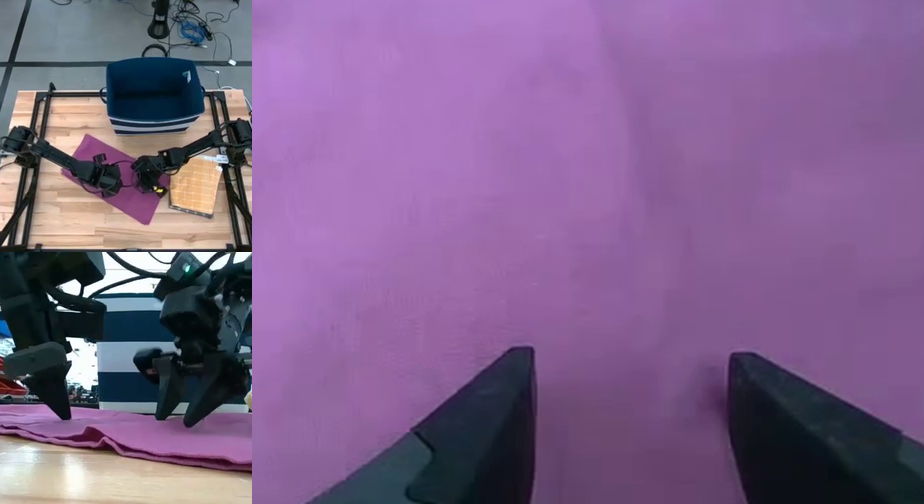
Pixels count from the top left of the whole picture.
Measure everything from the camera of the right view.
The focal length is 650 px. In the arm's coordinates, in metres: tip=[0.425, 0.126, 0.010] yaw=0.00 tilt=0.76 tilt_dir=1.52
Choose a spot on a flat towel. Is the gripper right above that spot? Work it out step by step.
Flat towel: at (628, 337)
Where the gripper would land: (626, 388)
Gap right in the image ≈ 0.000 m
Gap up in the image ≈ 0.009 m
Image right, in the arm's axes = (cos(yaw), sin(yaw)) = (cos(0.00), sin(0.00)) = (1.000, 0.000)
Image up, in the arm's axes = (-sin(yaw), cos(yaw)) = (0.000, 1.000)
Move = gap right * image right + gap up * image up = 0.000 * (1.000, 0.000) + 0.009 * (0.000, 1.000) = (0.000, 0.009) m
Target = tip + move = (0.425, 0.126) + (0.000, 0.009) = (0.425, 0.135) m
Distance to move = sqrt(0.000^2 + 0.009^2) = 0.009 m
Lined up (within 0.02 m)? 0.009 < 0.02, so yes
